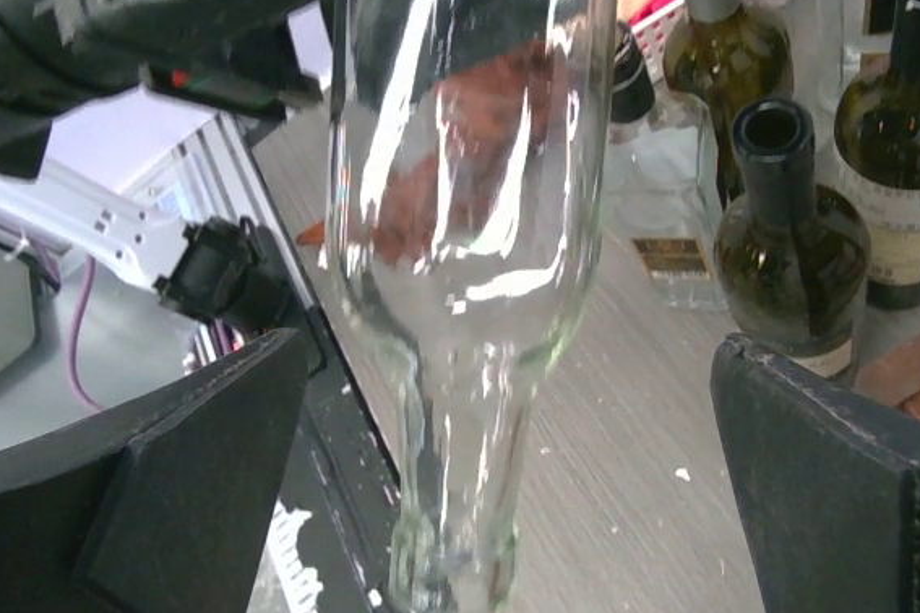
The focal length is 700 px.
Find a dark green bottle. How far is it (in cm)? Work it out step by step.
Location: (729, 64)
Opposite edges: (664, 63), (772, 14)
Span in pixels = sqrt((772 - 664)^2 + (63 - 14)^2) = 119 px
Real span ≈ 6.5 cm
Depth = focal length * real span / span in pixels = 700 * 6.5 / 119 = 38.2 cm
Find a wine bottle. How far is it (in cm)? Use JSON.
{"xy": [919, 111], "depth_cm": 32.3}
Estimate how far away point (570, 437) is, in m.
0.542
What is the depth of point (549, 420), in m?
0.555
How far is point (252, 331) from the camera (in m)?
0.684
